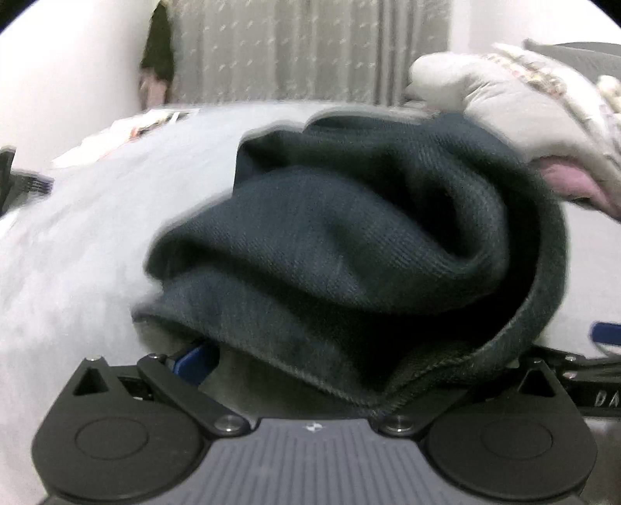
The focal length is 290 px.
<question>Of the spot at (548, 382) and the spot at (425, 93), which is a longer way from the camera?</question>
<answer>The spot at (425, 93)</answer>
<question>Of the spot at (87, 266) and the spot at (103, 71), which is a longer way from the camera?</question>
<answer>The spot at (103, 71)</answer>
<question>Of the spot at (75, 239) and the spot at (148, 68), which is a longer way from the camera?</question>
<answer>The spot at (148, 68)</answer>
<question>how far away is the spot at (463, 108) from the camera in this shot</question>
<answer>~27.5 inches</answer>
<question>Measure how far the spot at (548, 382) and the spot at (75, 239) are from each other.</question>
<answer>~17.1 inches</answer>
<question>How far is the spot at (103, 71) from the spot at (463, 108)?</question>
<answer>~86.8 inches</answer>
